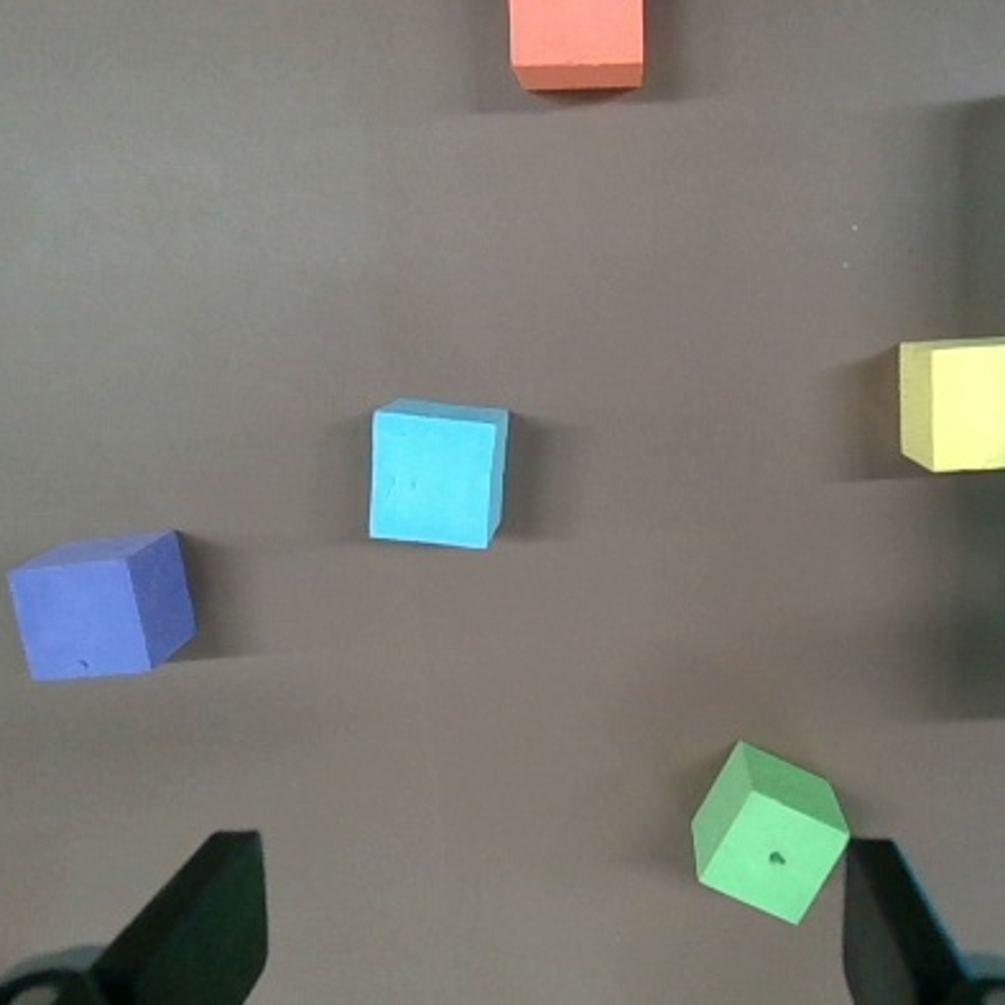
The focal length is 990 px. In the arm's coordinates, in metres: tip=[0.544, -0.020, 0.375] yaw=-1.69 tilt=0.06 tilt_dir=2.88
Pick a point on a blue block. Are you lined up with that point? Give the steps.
Blue block: pixel (103, 605)
Spot straight below the gripper: (608, 485)
Offset right in the picture ≈ -0.253 m
Offset up in the picture ≈ -0.049 m
Picture right, in the arm's axes = (cos(yaw), sin(yaw)) = (cos(-1.69), sin(-1.69)) = (-0.119, -0.993)
Picture up, in the arm's axes = (-sin(yaw), cos(yaw)) = (0.993, -0.119)
Move = offset right × picture right + offset up × picture up = -0.253 × (-0.119, -0.993) + (-0.049) × (0.993, -0.119) = (-0.019, 0.257) m
New position = tip + move = (0.544, -0.020) + (-0.019, 0.257) = (0.525, 0.237) m
Length of the move = √((-0.019)² + 0.257²) = 0.258 m
Lined up (within 0.02 m)? 0.258 ≥ 0.02, so no
